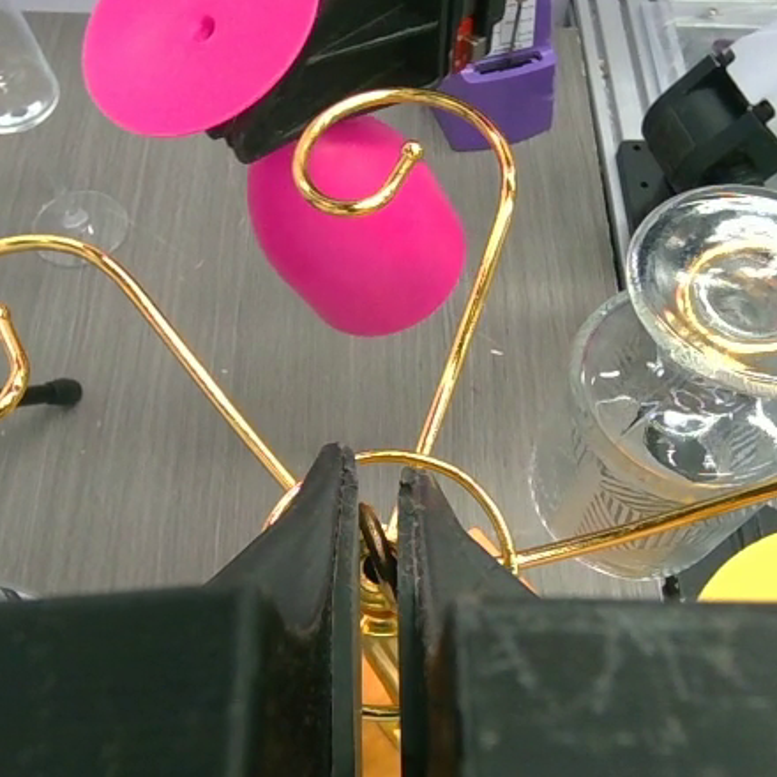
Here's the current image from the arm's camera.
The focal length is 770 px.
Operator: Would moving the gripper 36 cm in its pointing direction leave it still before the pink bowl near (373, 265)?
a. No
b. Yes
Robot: a. No
